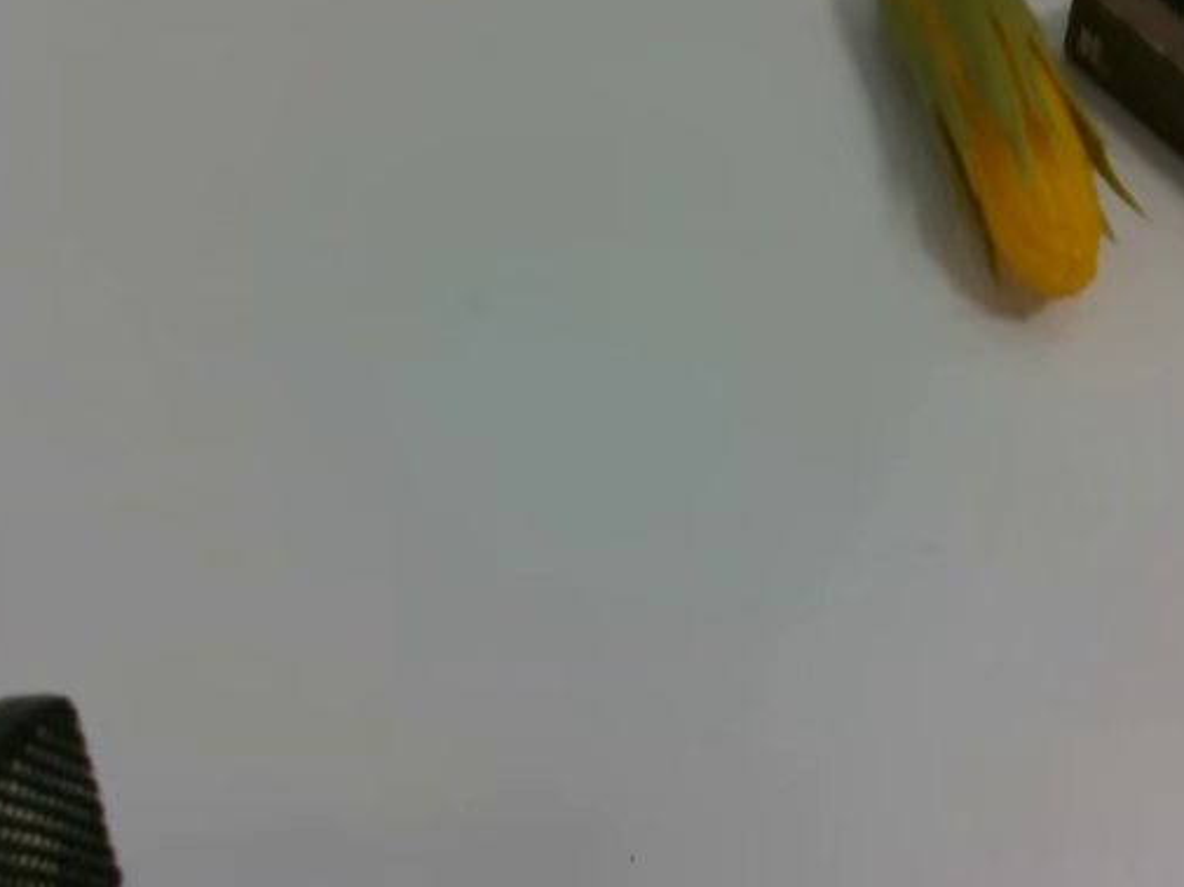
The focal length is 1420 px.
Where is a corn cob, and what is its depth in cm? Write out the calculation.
Pixel: (995, 113)
Edges: (937, 126), (1055, 67)
Span in the image = √((1055 − 937)² + (126 − 67)²) = 132 px
Actual span ≈ 4.7 cm
Depth = focal length × actual span / span in the image = 1420 × 4.7 / 132 = 50.6 cm
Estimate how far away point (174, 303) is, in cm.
52.1
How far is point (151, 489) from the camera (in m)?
0.470
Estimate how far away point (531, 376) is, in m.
0.496
